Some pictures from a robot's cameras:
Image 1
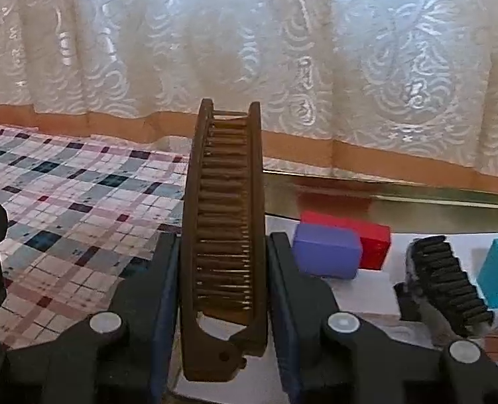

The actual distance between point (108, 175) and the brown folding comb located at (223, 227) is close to thirty centimetres.
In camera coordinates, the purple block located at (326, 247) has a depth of twenty-two centimetres.
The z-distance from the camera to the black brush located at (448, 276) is twenty-one centimetres.
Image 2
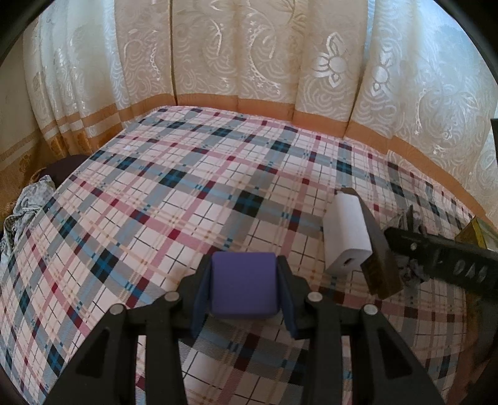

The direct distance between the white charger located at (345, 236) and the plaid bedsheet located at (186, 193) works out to fourteen centimetres.
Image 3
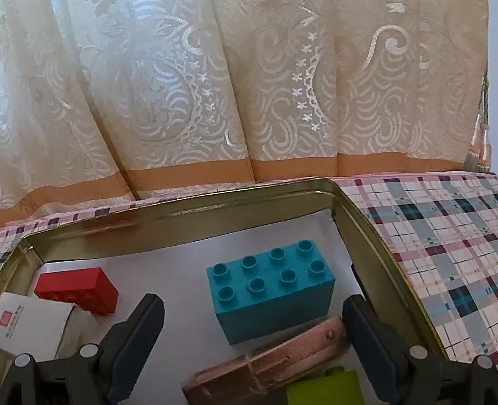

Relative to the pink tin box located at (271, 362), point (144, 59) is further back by eleven centimetres.
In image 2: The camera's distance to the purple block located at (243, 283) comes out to ten centimetres.
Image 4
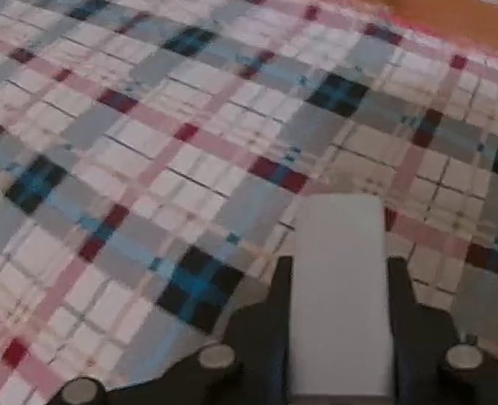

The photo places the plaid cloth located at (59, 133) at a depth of eighteen centimetres.
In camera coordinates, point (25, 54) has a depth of twenty-two centimetres.
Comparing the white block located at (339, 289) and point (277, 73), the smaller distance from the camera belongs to the white block located at (339, 289).
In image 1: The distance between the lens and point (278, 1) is thirty-three centimetres.
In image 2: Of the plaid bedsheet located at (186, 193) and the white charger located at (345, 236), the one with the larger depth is the plaid bedsheet.
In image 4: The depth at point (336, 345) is nine centimetres.
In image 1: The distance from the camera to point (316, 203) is thirty-one centimetres.
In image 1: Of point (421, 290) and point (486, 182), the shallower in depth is point (421, 290).
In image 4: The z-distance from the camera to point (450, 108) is nineteen centimetres.
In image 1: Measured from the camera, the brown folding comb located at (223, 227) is twelve centimetres away.
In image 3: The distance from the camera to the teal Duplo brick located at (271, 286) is twelve centimetres.
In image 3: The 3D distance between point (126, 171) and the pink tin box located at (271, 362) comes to twenty-seven centimetres.
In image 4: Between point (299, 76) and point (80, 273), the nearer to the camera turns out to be point (80, 273).
